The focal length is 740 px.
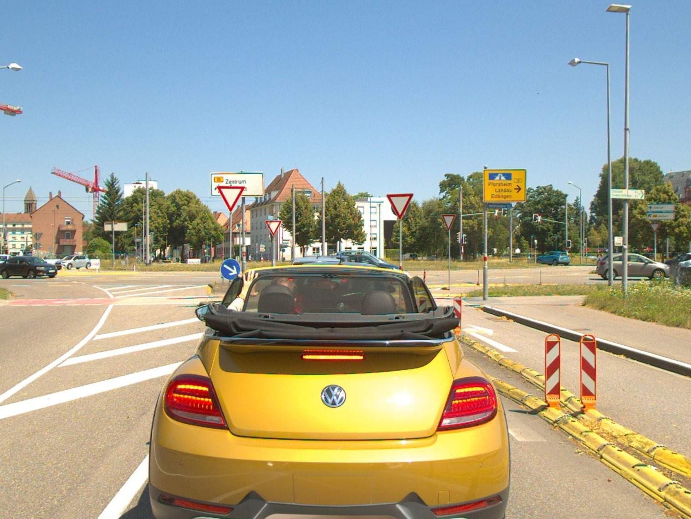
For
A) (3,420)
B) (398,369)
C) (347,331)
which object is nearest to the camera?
(398,369)

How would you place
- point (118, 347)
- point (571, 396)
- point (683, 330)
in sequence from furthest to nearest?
point (683, 330)
point (118, 347)
point (571, 396)

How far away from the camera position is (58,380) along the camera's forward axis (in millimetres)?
9170

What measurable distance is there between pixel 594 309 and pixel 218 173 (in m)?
13.2

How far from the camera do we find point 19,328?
1674 centimetres

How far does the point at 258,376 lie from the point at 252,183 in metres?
22.4

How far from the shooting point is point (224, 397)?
11.1 feet

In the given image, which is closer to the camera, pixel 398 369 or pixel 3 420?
pixel 398 369

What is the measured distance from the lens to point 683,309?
1552 centimetres

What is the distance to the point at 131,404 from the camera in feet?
24.8

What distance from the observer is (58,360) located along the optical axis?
11.1m

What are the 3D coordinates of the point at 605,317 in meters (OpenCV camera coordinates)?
(5.99, 1.27, 17.04)

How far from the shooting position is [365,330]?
364 cm

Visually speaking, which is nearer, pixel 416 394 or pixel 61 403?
pixel 416 394

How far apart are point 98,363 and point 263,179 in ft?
50.8

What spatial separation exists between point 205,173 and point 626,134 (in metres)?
13.4

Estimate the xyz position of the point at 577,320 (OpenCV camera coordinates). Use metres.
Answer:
(5.19, 1.30, 16.55)

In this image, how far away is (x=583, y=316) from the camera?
17476mm

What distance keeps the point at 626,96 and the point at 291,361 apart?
1998cm

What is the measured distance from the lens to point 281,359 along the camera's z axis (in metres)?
3.45

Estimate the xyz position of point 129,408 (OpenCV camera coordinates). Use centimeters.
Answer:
(-218, 142, 738)

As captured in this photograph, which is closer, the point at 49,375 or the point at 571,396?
the point at 571,396

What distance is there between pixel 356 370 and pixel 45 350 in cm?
1039
